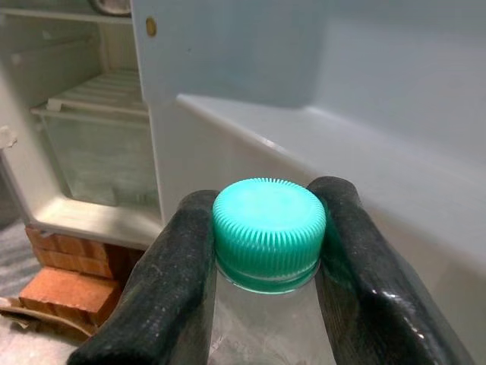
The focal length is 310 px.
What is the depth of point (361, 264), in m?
0.060
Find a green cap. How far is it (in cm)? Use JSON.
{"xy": [269, 220], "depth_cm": 7.3}
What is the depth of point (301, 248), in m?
0.070
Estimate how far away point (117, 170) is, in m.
0.677
